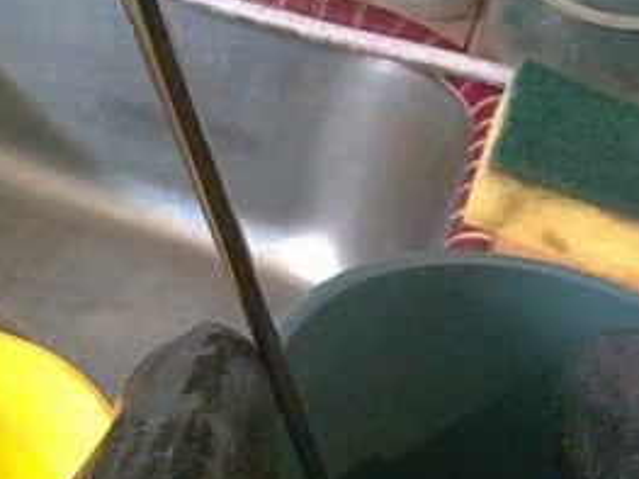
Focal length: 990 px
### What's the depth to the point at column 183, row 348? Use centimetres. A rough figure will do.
9

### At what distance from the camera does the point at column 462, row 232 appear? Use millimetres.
352

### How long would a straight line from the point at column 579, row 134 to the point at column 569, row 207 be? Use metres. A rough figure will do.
0.04

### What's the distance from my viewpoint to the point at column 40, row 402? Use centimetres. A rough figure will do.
15

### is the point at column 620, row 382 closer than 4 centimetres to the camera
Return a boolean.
False

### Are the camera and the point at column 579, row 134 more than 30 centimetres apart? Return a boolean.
True

